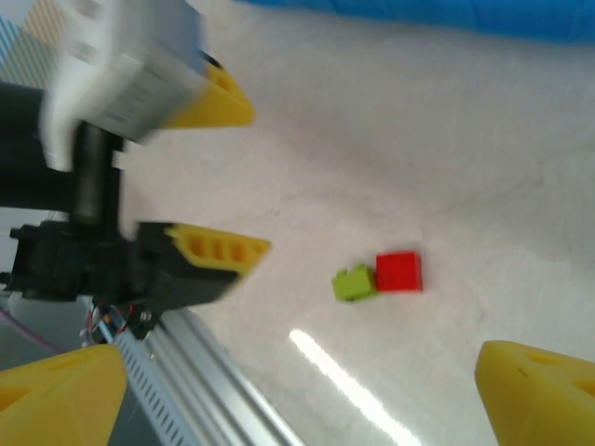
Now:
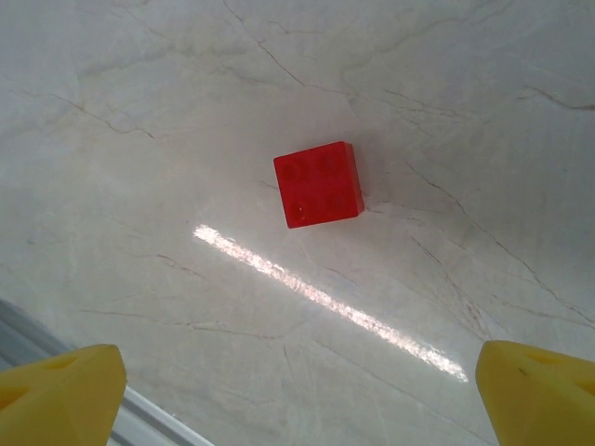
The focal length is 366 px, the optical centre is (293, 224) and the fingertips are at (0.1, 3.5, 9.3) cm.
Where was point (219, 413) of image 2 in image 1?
[308, 412]
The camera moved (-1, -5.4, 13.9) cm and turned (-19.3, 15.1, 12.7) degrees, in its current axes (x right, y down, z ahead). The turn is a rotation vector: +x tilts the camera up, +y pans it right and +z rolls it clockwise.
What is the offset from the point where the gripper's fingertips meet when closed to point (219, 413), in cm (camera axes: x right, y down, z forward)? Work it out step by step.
Same point in image 1: (308, 412)
Lens distortion: small
Without the rotation = (308, 412) rotated by (19.3, -15.1, -12.7) degrees = (238, 280)
Parallax in y = 280 - 413 = -133 px
Pixels from centre = 280 - 224 = 56 px
Depth = (focal length * move down - pixels from centre * move ahead) / parallax = (366 * (-5.4) - 56 * 13.9) / (-133) = (-1976.4 - 778.4) / (-133) = -2754.8 / (-133) = 20.7 cm
Right of the camera = (x - centre x) * depth / focal length = (219 - 293) * 20.7 / 366 = -4.2 cm
Down from the camera = (y - centre y) * depth / focal length = (413 - 224) * 20.7 / 366 = 10.7 cm
From the fingertips = (right, down, depth) - fingertips = (-4.2, 10.7, 20.7) - (0.1, 3.5, 9.3) = (-4.3, 7.2, 11.4) cm
Between the fingers? no
